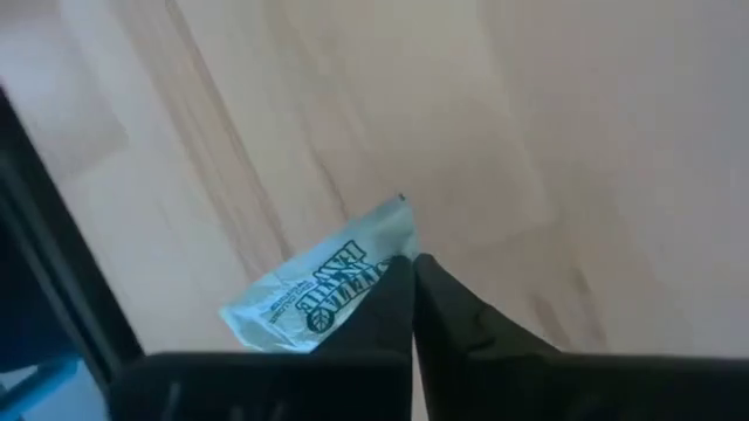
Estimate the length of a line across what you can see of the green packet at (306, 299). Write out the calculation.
Actual size ~ 6.6 cm
Edge pixels: (243, 343), (413, 225)
Apparent size = sqrt((413 - 243)**2 + (343 - 225)**2) = 207 px
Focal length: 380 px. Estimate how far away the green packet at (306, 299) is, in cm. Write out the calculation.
Depth = focal length * actual size / apparent size = 380 * 6.6 / 207 = 12.1 cm
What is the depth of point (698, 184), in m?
0.120
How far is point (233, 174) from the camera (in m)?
0.156
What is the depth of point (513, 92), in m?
0.126
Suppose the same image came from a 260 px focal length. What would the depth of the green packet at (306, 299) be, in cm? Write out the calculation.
Depth = focal length * actual size / apparent size = 260 * 6.6 / 207 = 8.3 cm
